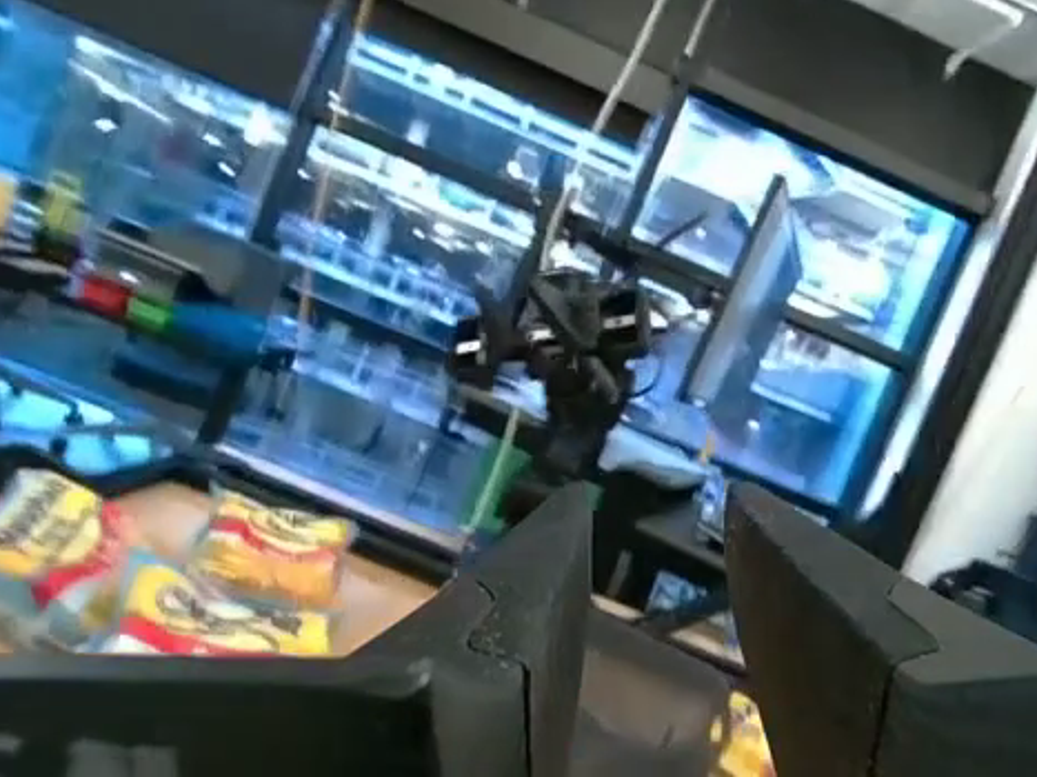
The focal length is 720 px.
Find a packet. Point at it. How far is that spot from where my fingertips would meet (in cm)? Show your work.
Where the fingertips would meet: at (655, 510), depth ≈ 11.0 cm
Packet: at (267, 547), depth ≈ 55.9 cm
Ahead = object depth - fingertip depth = 55.9 - 11.0 = 44.9 cm
Right of the fingertips ≈ -26.1 cm
Down from the fingertips ≈ 10.8 cm
Straight-line distance = √(ahead² + right² + down²) = √(44.9² + (-26.1)² + 10.8²) = 53.0 cm
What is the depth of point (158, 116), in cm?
308.0
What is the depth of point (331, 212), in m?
3.190
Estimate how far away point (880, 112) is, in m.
3.201
